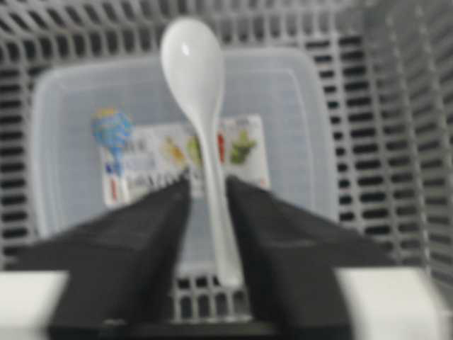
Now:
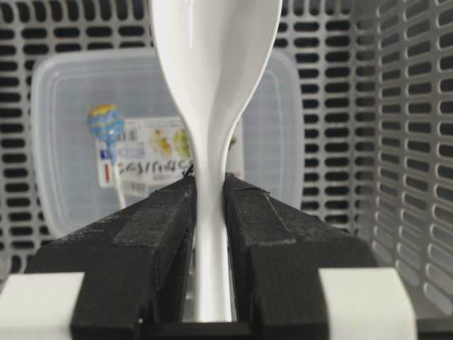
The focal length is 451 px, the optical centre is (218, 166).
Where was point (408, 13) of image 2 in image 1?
[424, 7]
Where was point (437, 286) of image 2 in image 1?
out of view
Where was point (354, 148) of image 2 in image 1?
[385, 164]
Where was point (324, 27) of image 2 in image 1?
[336, 42]
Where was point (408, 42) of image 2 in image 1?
[429, 34]
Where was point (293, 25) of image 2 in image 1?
[304, 42]
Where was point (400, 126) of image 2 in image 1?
[436, 125]
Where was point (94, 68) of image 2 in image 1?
[99, 77]
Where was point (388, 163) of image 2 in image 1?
[427, 171]
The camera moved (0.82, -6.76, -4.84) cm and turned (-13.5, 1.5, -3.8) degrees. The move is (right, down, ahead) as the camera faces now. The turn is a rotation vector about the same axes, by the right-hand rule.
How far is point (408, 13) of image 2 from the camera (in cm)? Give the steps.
In image 1: (424, 7)
Lens distortion: small
With the camera's turn undone = (424, 7) rotated by (13.5, -1.5, 3.8) degrees = (448, -107)
Shift in y = -107 - 13 = -120 px
Pixels from centre = -107 - 166 = -273 px
Depth = (focal length · move down - pixels from centre · move ahead) / shift = (451 · (-6.76) - (-273) · (-4.84)) / (-120) = (-3048.76 - 1321.32) / (-120) = -4370.08 / (-120) = 36.4 cm
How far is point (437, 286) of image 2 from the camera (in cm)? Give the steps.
In image 1: out of view, so can't triangulate
Estimated depth ≈ 34.5 cm
